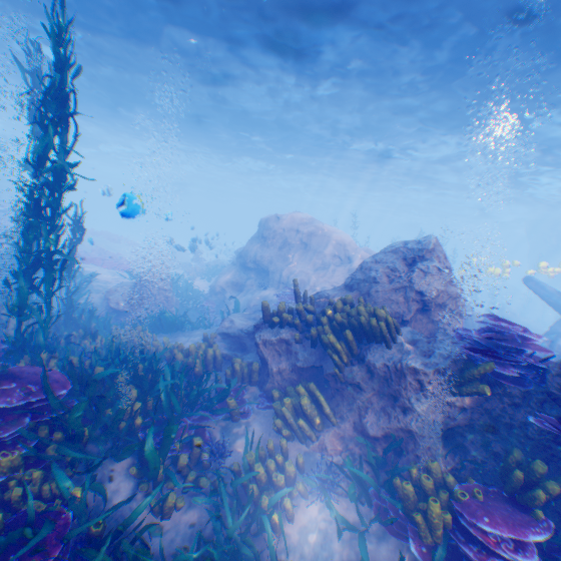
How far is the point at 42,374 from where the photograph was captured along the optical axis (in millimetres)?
4870

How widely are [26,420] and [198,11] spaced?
51.2 ft

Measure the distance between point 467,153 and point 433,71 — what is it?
11.5 meters

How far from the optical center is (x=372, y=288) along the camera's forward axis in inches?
286

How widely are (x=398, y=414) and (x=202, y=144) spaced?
3516cm

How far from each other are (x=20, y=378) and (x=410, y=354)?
592 cm

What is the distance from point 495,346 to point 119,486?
5847mm

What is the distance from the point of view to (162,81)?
20.4 meters

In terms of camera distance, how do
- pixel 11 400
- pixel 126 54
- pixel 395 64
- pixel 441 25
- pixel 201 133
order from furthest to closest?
pixel 201 133, pixel 126 54, pixel 395 64, pixel 441 25, pixel 11 400

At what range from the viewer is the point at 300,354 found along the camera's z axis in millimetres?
6646

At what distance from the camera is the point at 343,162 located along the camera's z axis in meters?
31.6

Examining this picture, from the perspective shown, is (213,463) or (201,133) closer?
(213,463)

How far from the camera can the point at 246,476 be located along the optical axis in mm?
4384

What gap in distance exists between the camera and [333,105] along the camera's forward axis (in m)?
19.4

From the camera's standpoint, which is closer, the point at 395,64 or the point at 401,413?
the point at 401,413

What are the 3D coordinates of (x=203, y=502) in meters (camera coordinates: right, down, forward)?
(-1.04, 3.04, 4.47)

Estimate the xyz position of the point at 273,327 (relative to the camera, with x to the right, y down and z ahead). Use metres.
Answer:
(-0.13, 1.01, 7.03)

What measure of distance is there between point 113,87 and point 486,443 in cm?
2852

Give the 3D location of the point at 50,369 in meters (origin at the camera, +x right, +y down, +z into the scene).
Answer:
(-3.58, 1.38, 5.09)

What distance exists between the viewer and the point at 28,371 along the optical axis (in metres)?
4.90

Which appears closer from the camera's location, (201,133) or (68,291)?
(68,291)

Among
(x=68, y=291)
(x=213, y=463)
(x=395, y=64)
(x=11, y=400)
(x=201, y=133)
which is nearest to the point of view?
(x=11, y=400)

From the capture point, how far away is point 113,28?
1542 centimetres
